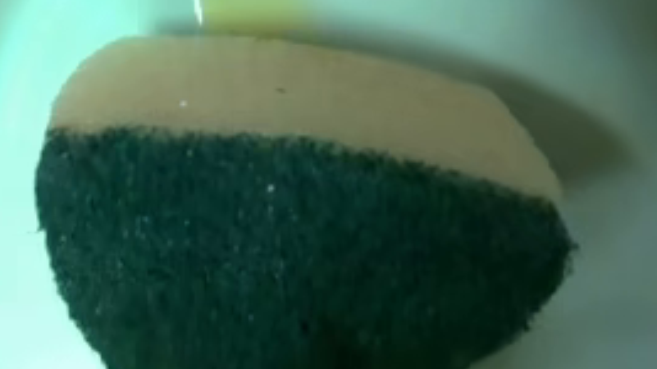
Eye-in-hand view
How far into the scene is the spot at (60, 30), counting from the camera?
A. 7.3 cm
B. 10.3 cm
B
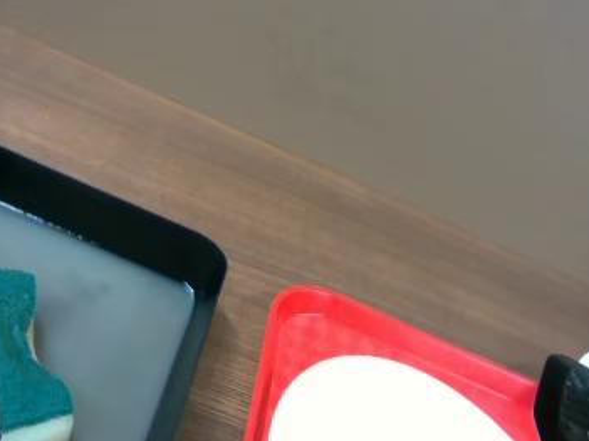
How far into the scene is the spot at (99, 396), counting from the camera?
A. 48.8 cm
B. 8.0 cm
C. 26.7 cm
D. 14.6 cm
C
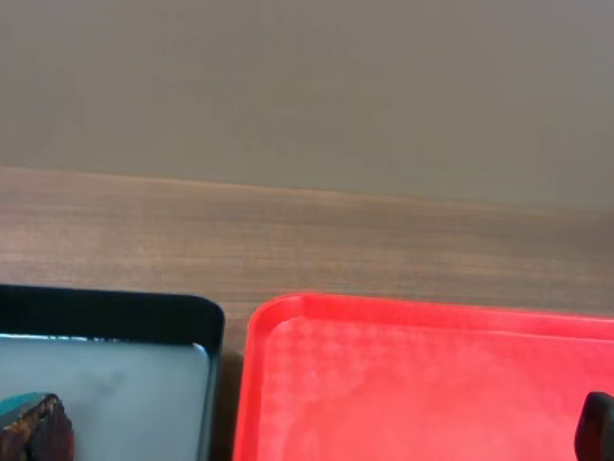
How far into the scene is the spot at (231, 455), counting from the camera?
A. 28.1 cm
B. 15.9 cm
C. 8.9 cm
A
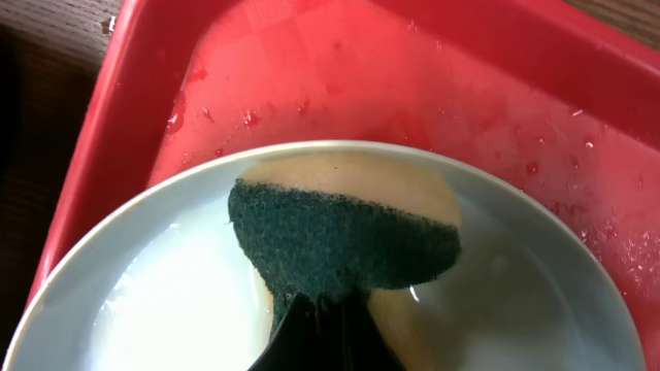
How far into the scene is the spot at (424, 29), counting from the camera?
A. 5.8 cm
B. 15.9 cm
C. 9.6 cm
C
